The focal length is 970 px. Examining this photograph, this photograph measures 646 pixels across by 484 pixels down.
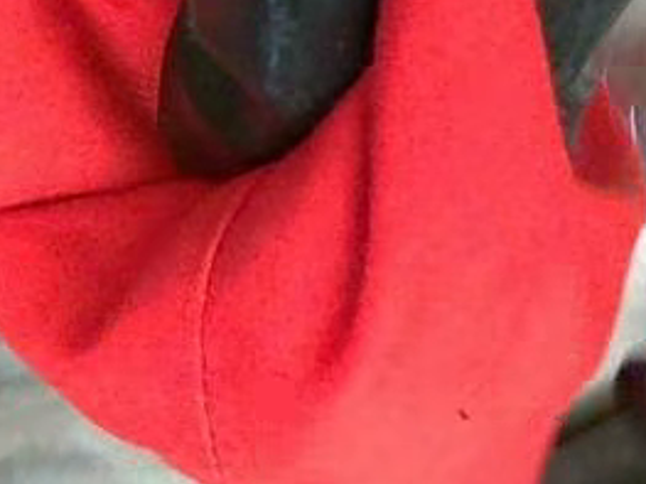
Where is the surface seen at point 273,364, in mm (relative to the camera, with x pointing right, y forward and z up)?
(-4, 73, -9)

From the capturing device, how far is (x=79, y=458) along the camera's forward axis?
3.387 ft

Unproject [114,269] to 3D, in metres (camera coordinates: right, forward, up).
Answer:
(-0.020, 0.092, -0.003)

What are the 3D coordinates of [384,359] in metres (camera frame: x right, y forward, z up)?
(0.005, 0.070, -0.009)

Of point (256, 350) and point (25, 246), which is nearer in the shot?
point (256, 350)

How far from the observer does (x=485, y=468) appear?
8.9cm

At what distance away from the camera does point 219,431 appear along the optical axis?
3.11 inches

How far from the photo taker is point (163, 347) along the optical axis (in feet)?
0.263

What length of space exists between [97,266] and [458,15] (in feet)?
0.163

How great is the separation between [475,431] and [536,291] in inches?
0.69

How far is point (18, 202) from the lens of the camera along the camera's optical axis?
0.327 ft

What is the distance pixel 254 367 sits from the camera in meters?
0.074

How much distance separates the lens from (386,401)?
7.4cm

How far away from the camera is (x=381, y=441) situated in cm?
7.9

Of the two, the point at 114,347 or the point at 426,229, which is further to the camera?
the point at 114,347

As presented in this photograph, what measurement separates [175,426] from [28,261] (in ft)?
0.093

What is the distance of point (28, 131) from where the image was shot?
93mm

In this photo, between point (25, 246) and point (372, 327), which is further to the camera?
point (25, 246)

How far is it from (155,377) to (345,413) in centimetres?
1.8

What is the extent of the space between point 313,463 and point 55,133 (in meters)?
0.041
